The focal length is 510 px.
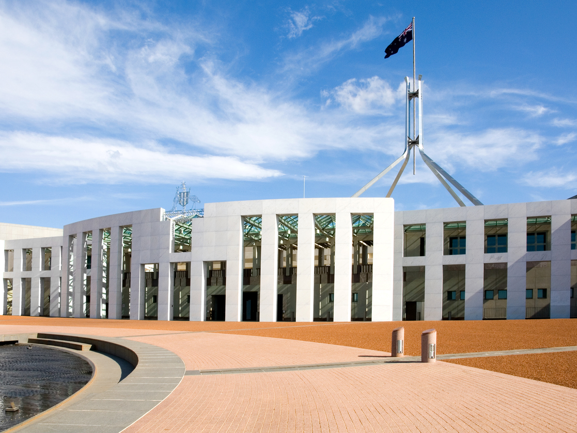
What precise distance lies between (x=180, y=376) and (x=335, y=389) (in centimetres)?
353

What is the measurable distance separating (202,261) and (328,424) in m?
35.2

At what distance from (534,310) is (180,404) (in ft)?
132

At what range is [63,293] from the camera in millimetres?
52757

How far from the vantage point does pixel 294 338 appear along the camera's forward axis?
22141mm

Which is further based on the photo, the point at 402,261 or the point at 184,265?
the point at 184,265

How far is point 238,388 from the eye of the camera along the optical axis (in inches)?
395

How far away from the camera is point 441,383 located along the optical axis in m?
10.3

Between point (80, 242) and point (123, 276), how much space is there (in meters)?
8.39

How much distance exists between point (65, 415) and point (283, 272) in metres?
39.7

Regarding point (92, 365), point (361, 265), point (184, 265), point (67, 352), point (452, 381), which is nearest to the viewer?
point (452, 381)

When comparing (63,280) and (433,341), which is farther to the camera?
(63,280)

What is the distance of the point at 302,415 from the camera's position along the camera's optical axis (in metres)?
7.88

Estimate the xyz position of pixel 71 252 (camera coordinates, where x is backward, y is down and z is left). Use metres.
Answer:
(-53.56, 3.72, 22.45)

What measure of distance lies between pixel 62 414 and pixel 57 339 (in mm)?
16702

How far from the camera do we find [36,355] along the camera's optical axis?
18481 mm

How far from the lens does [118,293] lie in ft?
152

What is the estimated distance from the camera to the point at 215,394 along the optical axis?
9445 millimetres

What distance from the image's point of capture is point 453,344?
17478 mm

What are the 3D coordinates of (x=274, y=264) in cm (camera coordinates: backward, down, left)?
(-3932, 371, 110)

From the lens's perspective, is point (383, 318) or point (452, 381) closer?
point (452, 381)

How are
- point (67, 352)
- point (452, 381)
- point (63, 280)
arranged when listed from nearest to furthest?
point (452, 381)
point (67, 352)
point (63, 280)

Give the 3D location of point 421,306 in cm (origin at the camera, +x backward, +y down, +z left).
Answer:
(-4712, 835, -1234)
